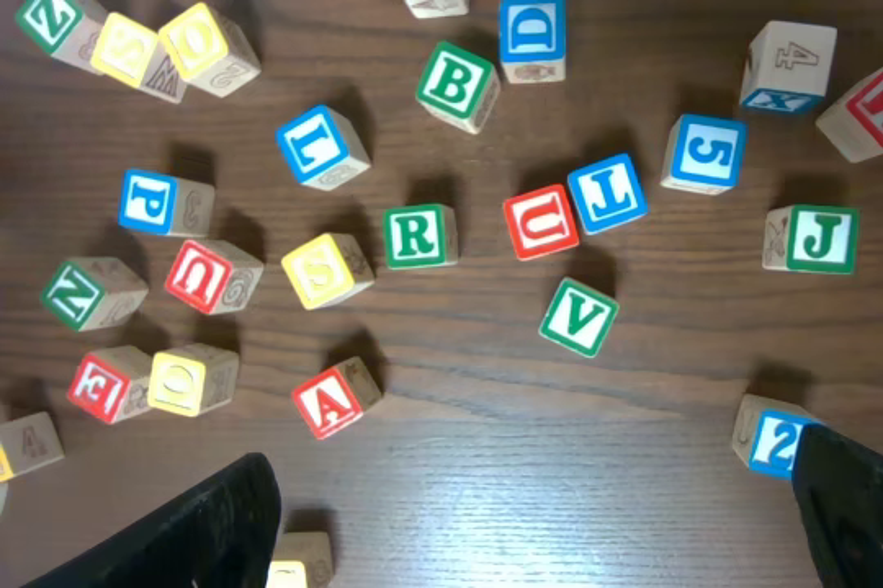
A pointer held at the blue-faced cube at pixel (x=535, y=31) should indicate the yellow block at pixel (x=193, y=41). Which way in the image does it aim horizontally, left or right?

Left.

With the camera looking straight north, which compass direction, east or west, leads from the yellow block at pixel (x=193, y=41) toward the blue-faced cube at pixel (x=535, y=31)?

East.

